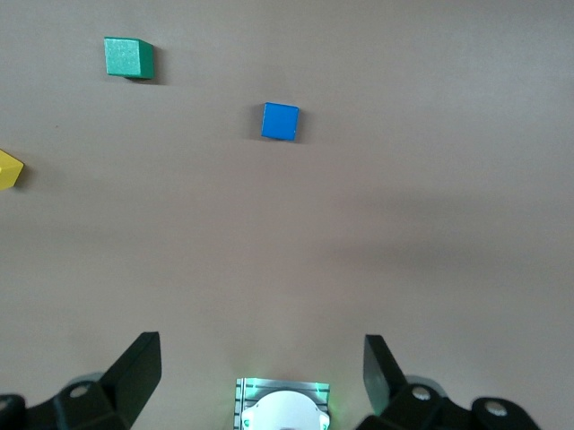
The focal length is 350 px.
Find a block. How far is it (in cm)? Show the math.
Pixel: (128, 55)
Opposite edges: (106, 57), (152, 57)
Span in the image = 152 - 106 = 46 px
True span ~ 6.3 cm
Distance from the camera = focal length * true span / span in the image = 350 * 6.3 / 46 = 47.9 cm
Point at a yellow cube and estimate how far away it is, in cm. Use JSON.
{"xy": [11, 167], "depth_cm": 54.7}
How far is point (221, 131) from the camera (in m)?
0.560
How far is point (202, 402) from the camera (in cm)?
73.4
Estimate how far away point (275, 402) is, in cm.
69.0
